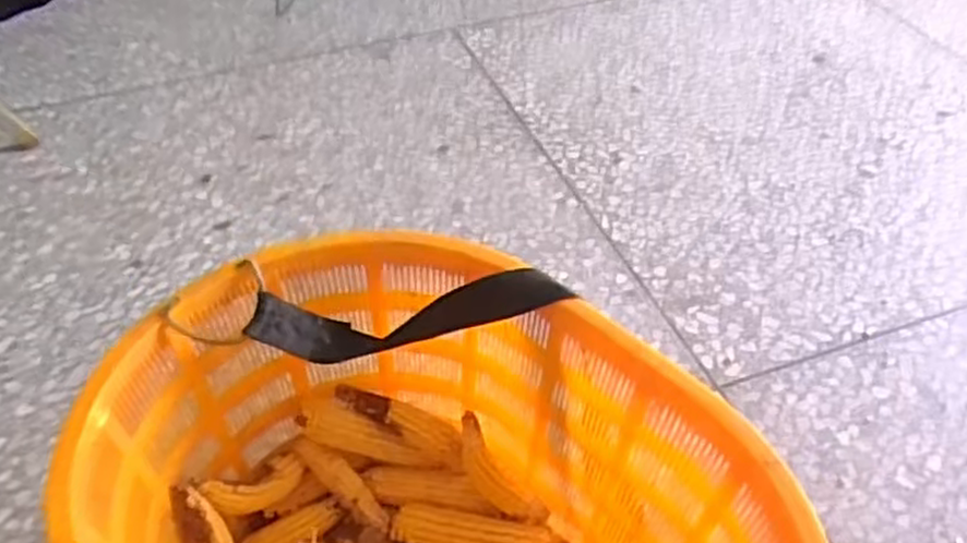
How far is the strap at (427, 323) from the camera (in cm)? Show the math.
Edge pixels: (245, 325), (574, 298)
Real size ≈ 33.6 cm
Size in pixels = √((574 − 245)² + (325 − 298)²) = 330 px
Focal length ≈ 830 px
Depth = focal length × real size ÷ size in pixels = 830 × 33.6 ÷ 330 = 84.5 cm
